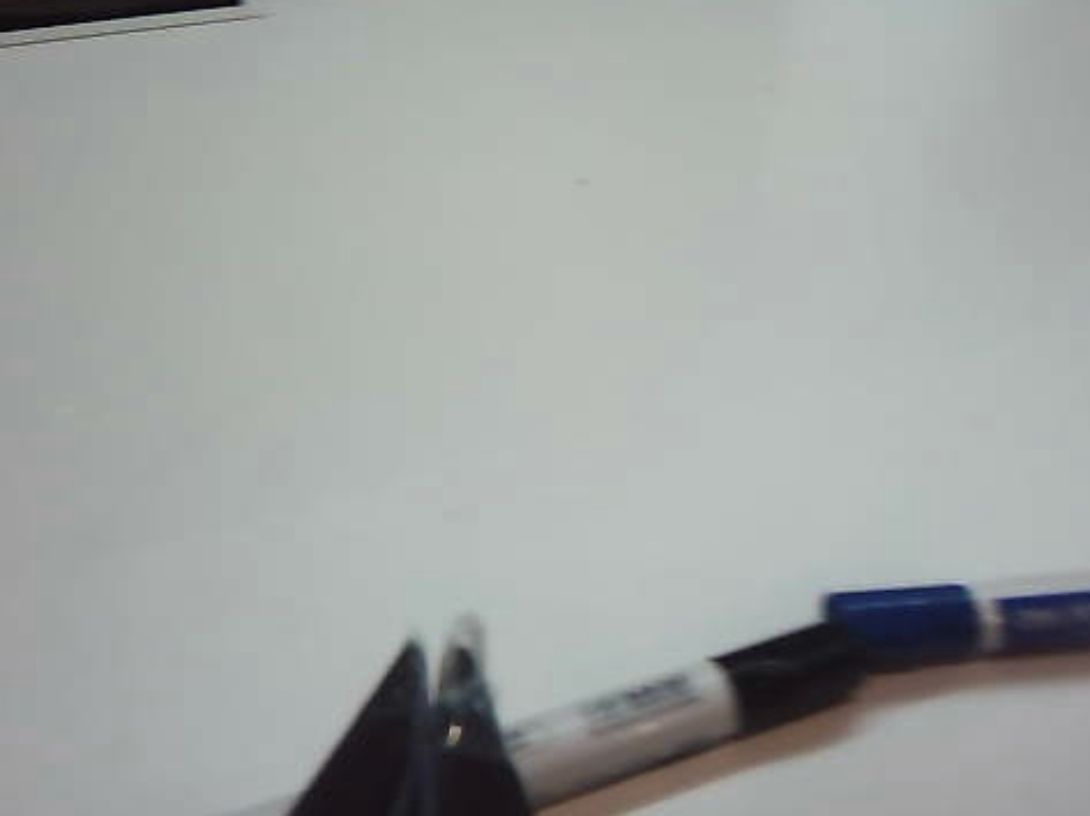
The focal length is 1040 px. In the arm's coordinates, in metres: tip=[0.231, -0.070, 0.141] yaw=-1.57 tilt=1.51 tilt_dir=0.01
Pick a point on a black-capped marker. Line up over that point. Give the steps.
Black-capped marker: pixel (664, 715)
Going straight down, the gripper lands: below the picture
Offset right in the picture ≈ 0.029 m
Offset up in the picture ≈ 0.070 m
Picture right, in the arm's axes = (cos(yaw), sin(yaw)) = (cos(-1.57), sin(-1.57)) = (0.001, -1.000)
Picture up, in the arm's axes = (-sin(yaw), cos(yaw)) = (1.000, 0.001)
Move = offset right × picture right + offset up × picture up = 0.029 × (0.001, -1.000) + 0.070 × (1.000, 0.001) = (0.070, -0.029) m
New position = tip + move = (0.231, -0.070) + (0.070, -0.029) = (0.301, -0.099) m
Distance to move = √(0.070² + (-0.029)²) = 0.076 m
Lined up to begin with (within 0.02 m)? 0.076 ≥ 0.02, so no
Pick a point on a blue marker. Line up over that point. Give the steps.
Blue marker: pixel (1035, 618)
Going straight down, the gripper lands: below the picture
Offset right in the picture ≈ 0.112 m
Offset up in the picture ≈ 0.094 m
Picture right, in the arm's axes = (cos(yaw), sin(yaw)) = (cos(-1.57), sin(-1.57)) = (0.001, -1.000)
Picture up, in the arm's axes = (-sin(yaw), cos(yaw)) = (1.000, 0.001)
Move = offset right × picture right + offset up × picture up = 0.112 × (0.001, -1.000) + 0.094 × (1.000, 0.001) = (0.094, -0.112) m
New position = tip + move = (0.231, -0.070) + (0.094, -0.112) = (0.325, -0.182) m
Distance to move = √(0.094² + (-0.112)²) = 0.146 m
Lined up to begin with (within 0.02 m)? 0.146 ≥ 0.02, so no
